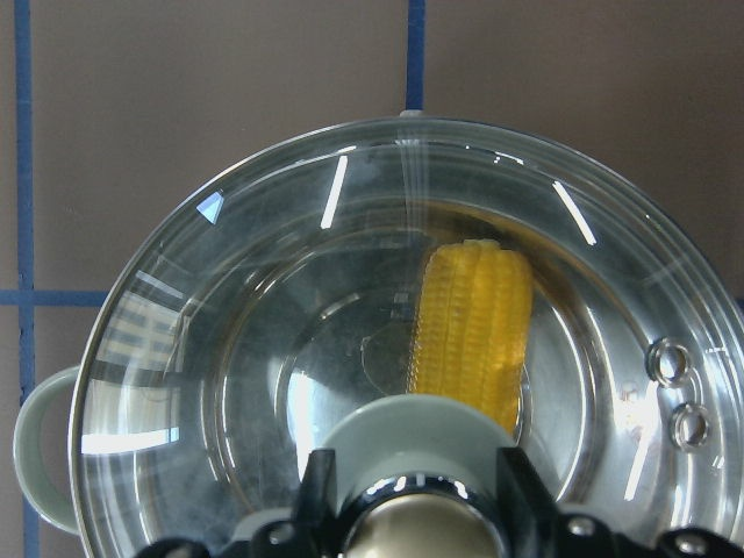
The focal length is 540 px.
The displacement from the fingertips to the pot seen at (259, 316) in the end-effector frame is 65 mm to the left, 33 mm up and 90 mm forward.
The displacement from the fingertips to the corn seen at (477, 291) in the end-effector frame is 31 mm to the right, 47 mm up and 71 mm forward.
